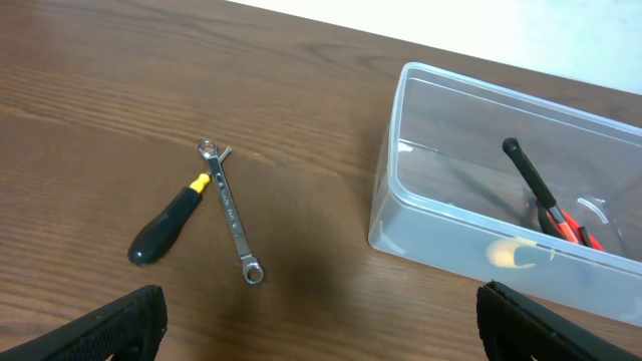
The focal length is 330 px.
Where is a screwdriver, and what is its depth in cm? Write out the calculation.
Location: (165, 226)
Edges: (132, 262), (201, 193)
Apparent size = √((201 − 132)² + (262 − 193)²) = 98 px
Real size ≈ 8.3 cm
Depth = focal length × real size ÷ apparent size = 330 × 8.3 ÷ 98 = 27.9 cm
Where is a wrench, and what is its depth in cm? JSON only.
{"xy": [233, 213], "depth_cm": 30.4}
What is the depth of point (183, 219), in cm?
28.8
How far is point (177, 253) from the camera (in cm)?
27.6
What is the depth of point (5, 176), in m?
0.297
